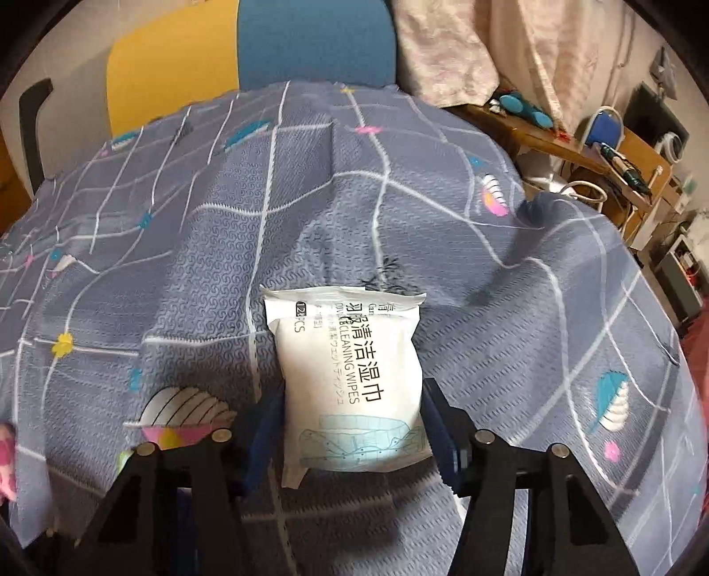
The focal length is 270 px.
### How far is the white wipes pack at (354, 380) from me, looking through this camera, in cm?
10.8

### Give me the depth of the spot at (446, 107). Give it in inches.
21.2

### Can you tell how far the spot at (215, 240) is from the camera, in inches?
6.8

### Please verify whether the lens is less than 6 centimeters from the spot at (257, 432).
no

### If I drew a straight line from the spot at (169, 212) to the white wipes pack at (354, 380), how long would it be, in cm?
27.2

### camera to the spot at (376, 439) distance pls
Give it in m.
0.099

